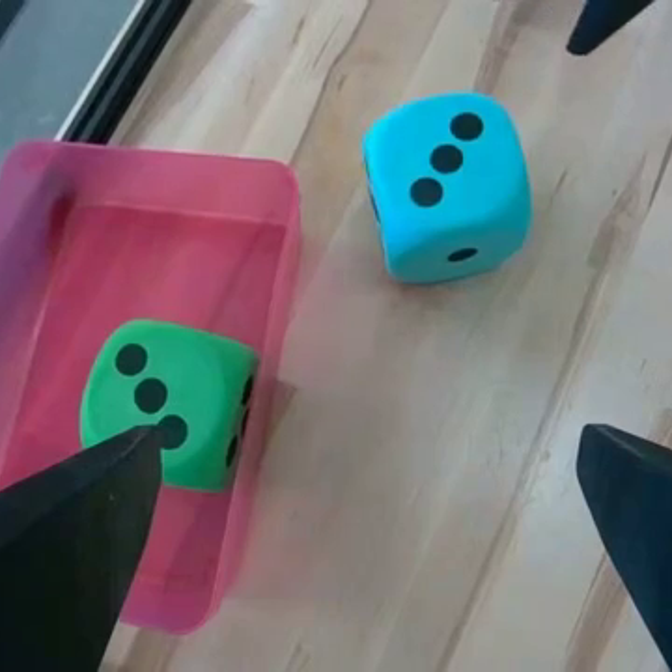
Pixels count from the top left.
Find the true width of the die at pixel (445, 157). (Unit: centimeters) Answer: 8.1cm
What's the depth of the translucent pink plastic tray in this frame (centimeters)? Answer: 41.7cm
